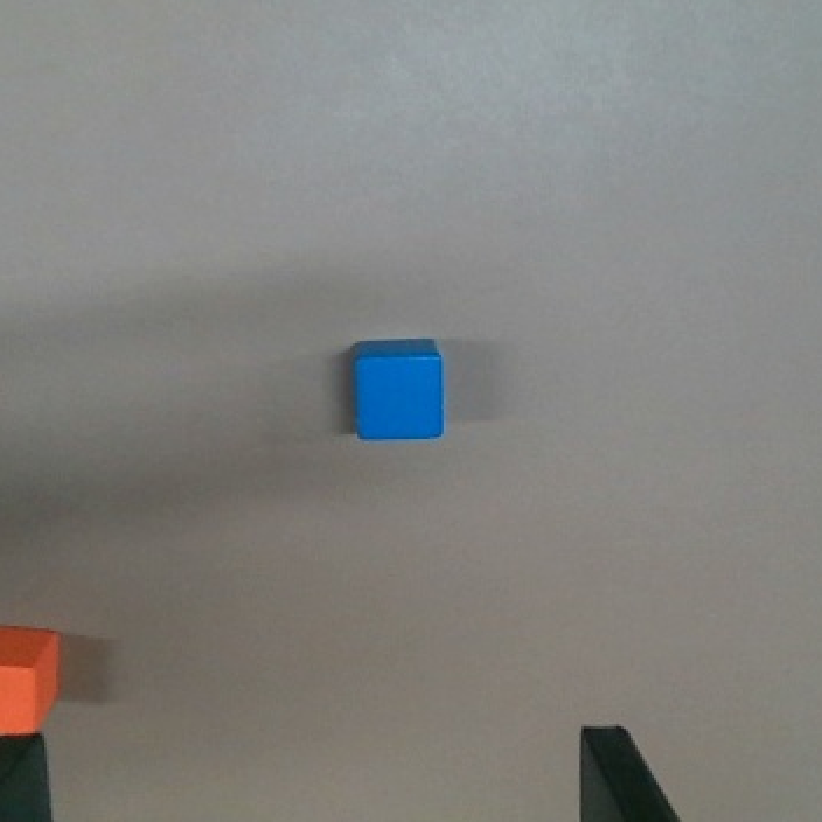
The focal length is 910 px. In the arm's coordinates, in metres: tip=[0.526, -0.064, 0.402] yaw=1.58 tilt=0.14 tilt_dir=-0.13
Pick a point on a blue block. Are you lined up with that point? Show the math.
Blue block: at (398, 374)
Going straight down, the gripper lands at: (361, 356)
Gap right in the image ≈ 0.021 m
Gap up in the image ≈ -0.009 m
Image right, in the arm's axes = (cos(yaw), sin(yaw)) = (cos(1.58), sin(1.58)) = (-0.009, 1.000)
Image up, in the arm's axes = (-sin(yaw), cos(yaw)) = (-1.000, -0.009)
Move = gap right × image right + gap up × image up = 0.021 × (-0.009, 1.000) + (-0.009) × (-1.000, -0.009) = (0.009, 0.021) m
Goal = tip + move = (0.526, -0.064) + (0.009, 0.021) = (0.535, -0.043) m
Distance to move = √(0.009² + 0.021²) = 0.023 m
Lined up (within 0.02 m)? 0.023 ≥ 0.02, so no
